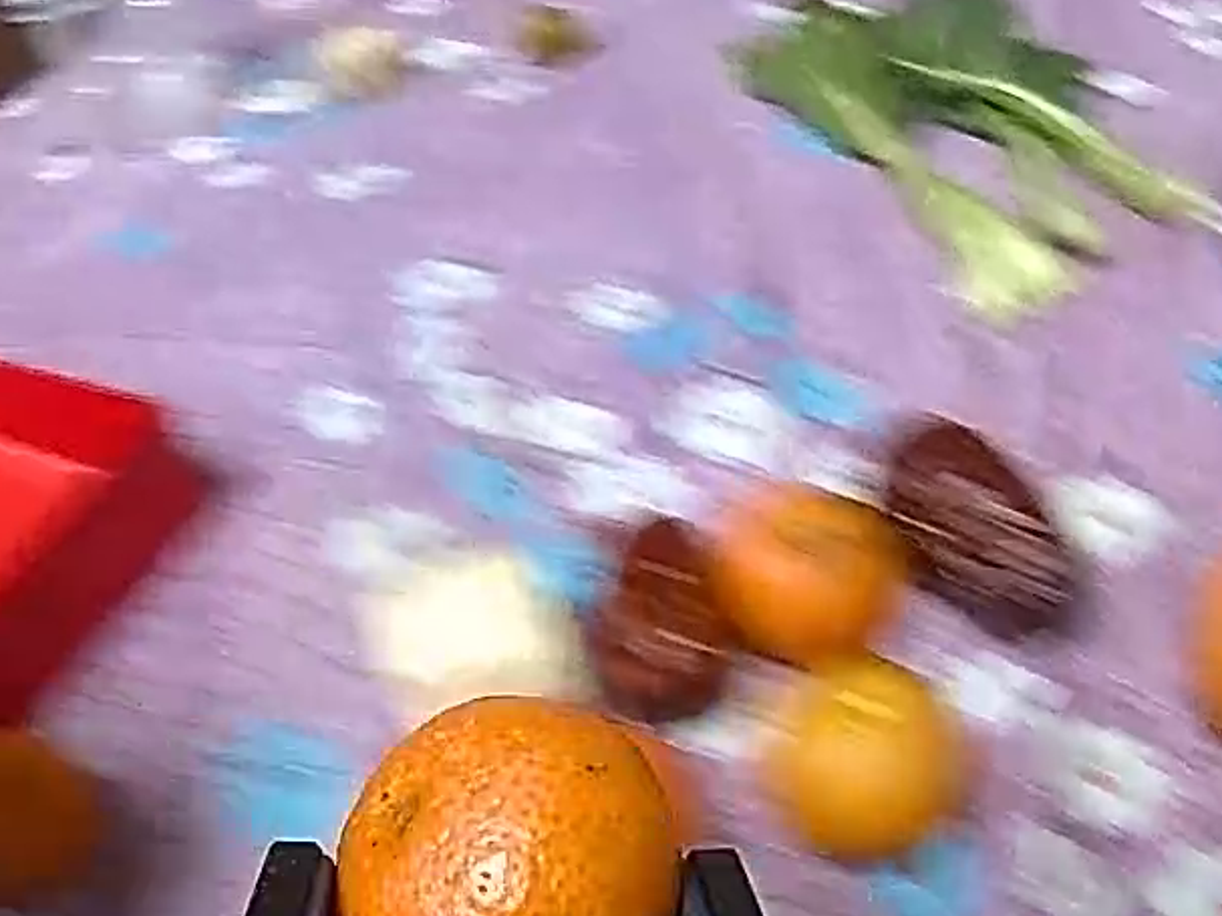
Is it wrong to say that the tangerine at 806,572 sits right of the dark fruit at 995,554 from the camera's point of view?
yes

Panning a tight window horizontally from the tangerine at 806,572 toward the dark fruit at 995,554: is that a pan to the left or right?
right

If the photo were flipped upside down, which of the orange at 514,836 or the dark fruit at 995,554 would end up nearer the top edge?
the orange

A list sorted from nearest to farthest from the camera puts the dark fruit at 995,554 before the orange at 514,836. Is that order wrong or correct?
wrong

